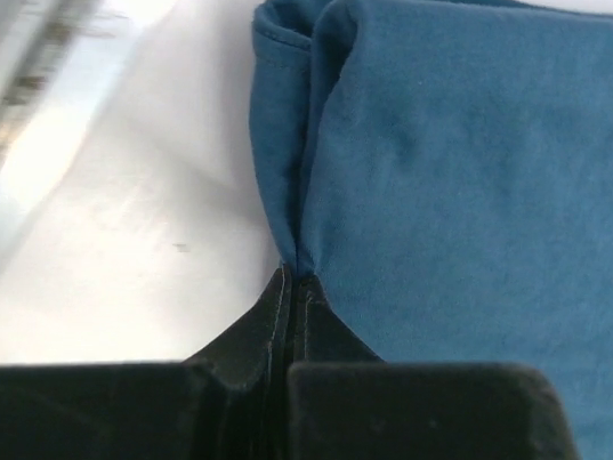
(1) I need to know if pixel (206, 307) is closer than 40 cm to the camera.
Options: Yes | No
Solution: Yes
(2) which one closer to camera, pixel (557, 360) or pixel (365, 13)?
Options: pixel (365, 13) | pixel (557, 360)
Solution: pixel (365, 13)
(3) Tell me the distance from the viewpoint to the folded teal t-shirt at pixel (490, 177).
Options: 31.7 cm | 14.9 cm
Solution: 14.9 cm
